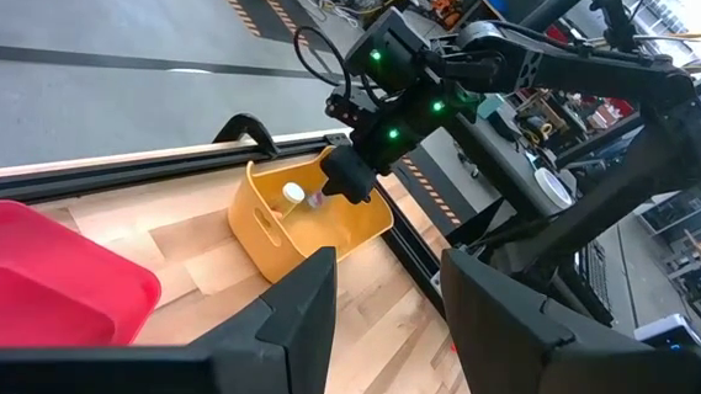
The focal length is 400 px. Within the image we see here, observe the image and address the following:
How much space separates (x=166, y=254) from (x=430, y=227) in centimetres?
50.8

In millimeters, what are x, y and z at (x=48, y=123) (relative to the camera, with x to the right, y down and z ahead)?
(-991, -241, 1304)

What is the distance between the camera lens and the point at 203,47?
7.117ft

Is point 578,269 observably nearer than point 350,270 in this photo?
No

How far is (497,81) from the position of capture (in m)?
0.385

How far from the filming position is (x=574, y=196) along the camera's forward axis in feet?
3.352

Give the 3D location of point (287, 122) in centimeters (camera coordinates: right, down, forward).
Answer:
(-35.3, -41.9, 224.7)

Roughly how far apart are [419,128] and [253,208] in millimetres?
198

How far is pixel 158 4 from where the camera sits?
214.0 cm

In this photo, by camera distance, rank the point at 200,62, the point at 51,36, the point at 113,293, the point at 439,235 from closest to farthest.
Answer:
1. the point at 113,293
2. the point at 439,235
3. the point at 51,36
4. the point at 200,62

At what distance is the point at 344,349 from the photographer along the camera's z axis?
0.459 meters

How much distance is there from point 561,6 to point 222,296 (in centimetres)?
85.6

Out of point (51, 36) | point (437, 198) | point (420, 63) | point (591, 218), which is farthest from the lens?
point (437, 198)

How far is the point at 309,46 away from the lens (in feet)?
9.292

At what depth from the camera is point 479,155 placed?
0.900 metres

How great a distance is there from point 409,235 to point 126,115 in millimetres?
1348

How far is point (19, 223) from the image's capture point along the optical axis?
27.7 centimetres

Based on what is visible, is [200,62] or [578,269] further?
[200,62]

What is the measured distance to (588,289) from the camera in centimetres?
85.0

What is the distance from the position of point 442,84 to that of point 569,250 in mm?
295

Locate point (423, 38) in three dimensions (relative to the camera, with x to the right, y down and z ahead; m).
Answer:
(0.073, -0.160, 0.401)

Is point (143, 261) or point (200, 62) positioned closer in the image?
point (143, 261)

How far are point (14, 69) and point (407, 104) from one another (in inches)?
60.95
